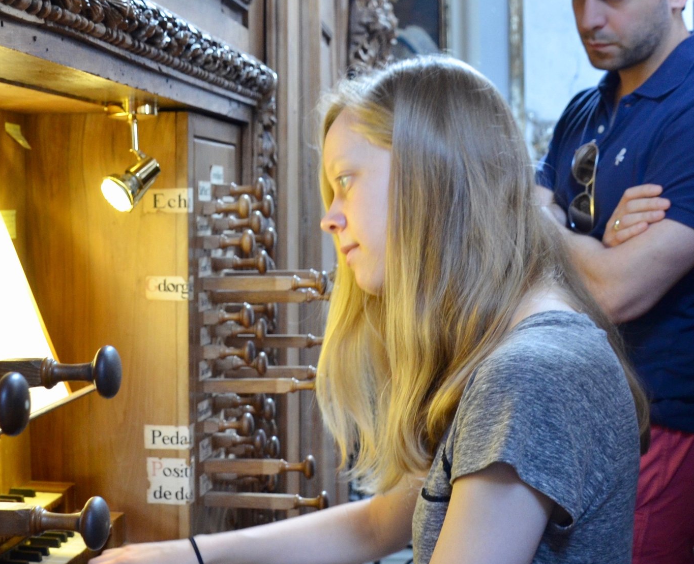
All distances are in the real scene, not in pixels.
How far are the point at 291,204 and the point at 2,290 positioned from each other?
3.25 ft

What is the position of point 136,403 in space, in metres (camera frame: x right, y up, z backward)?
(-0.40, -0.23, -2.08)

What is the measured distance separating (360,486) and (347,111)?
0.66 meters

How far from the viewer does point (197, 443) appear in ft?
6.92

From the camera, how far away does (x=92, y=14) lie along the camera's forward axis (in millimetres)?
1458

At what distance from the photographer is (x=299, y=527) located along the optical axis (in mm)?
1760

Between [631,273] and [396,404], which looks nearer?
[396,404]

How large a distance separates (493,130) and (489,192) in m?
0.09

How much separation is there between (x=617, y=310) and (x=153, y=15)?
993 millimetres

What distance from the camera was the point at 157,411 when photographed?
2.07m

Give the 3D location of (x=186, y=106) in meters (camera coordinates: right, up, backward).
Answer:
(-0.29, 0.32, -2.03)

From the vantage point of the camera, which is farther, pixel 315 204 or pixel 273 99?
pixel 315 204

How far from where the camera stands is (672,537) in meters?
2.13

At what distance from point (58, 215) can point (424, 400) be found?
0.91m

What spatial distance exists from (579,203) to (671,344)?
38 centimetres

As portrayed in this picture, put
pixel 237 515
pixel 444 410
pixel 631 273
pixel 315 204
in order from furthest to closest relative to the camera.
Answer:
pixel 315 204 → pixel 237 515 → pixel 631 273 → pixel 444 410

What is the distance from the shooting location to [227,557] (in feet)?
5.59

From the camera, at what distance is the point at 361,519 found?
5.74 ft

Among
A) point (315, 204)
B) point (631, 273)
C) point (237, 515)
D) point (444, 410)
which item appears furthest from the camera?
point (315, 204)

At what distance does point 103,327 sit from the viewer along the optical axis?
6.85 ft

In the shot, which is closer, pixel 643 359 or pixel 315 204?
pixel 643 359

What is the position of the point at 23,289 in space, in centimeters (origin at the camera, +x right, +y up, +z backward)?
(-55, -1, -188)

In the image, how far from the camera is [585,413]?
1325 millimetres
